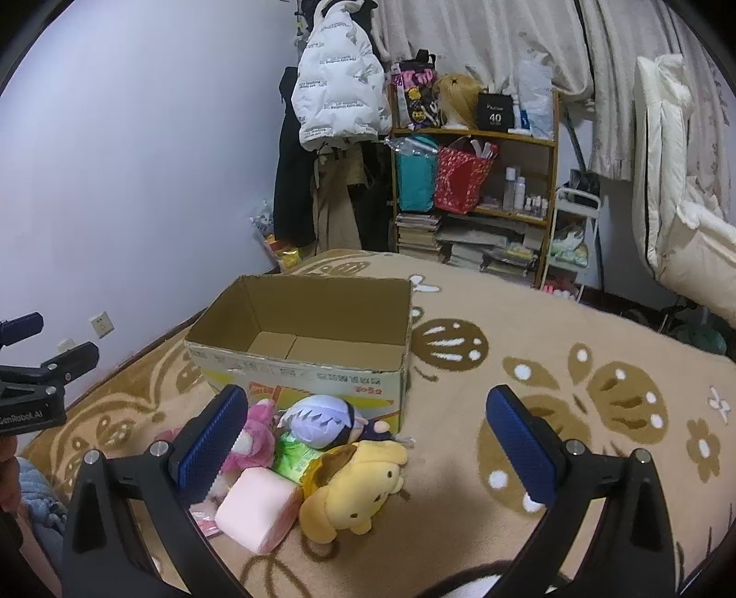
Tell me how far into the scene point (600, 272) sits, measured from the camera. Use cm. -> 106.1 cm
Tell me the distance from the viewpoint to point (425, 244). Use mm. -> 1243 mm
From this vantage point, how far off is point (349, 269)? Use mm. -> 655 mm
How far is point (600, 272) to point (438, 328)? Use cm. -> 124.6 cm
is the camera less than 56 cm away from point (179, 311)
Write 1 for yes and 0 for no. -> 0
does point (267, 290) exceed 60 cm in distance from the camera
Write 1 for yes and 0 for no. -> 0
